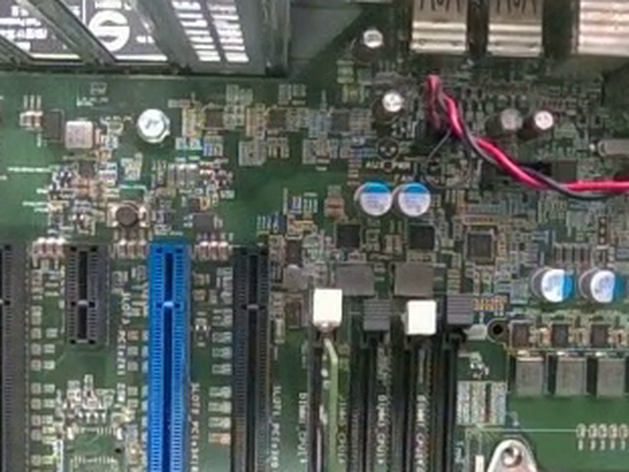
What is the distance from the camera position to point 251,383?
0.201m

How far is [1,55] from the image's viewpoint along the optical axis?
0.620 feet

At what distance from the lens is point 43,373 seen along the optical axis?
20.1 cm

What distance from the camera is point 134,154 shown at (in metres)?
0.202

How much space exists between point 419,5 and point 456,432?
0.106m

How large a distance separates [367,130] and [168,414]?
0.087 m

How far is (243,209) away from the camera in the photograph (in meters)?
0.203

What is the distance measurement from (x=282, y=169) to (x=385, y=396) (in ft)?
0.209

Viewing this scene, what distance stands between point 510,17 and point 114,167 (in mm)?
103

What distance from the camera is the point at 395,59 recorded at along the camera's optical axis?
203mm

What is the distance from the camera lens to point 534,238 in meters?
0.206

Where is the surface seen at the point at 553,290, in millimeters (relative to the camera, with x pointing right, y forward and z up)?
(59, 198, -14)

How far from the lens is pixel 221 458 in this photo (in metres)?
0.202

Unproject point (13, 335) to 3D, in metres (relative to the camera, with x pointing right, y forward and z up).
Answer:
(-0.075, 0.197, -0.025)

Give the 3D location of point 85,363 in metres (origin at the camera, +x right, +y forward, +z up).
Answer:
(-0.058, 0.201, -0.033)

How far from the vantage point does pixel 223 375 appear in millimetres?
203

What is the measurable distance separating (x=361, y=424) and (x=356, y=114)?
0.259ft

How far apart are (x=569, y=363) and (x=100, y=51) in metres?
0.137
